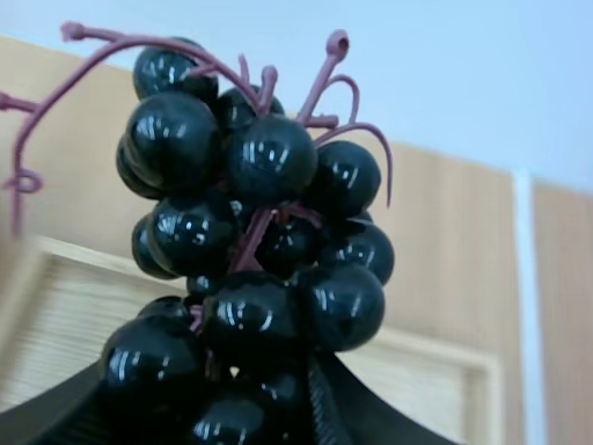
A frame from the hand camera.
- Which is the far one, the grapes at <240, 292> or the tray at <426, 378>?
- The tray
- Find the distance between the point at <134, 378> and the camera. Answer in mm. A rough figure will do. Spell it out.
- Eighty-five millimetres
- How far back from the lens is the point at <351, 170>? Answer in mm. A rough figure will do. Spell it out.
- One hundred fourteen millimetres
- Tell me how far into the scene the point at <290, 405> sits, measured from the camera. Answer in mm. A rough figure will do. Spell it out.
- Ninety-five millimetres
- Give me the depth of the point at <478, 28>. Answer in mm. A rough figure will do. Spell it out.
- Three hundred eight millimetres
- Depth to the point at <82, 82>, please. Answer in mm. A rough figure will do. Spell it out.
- Three hundred forty-five millimetres
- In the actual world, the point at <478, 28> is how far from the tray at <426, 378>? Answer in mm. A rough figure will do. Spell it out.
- Two hundred thirty-one millimetres
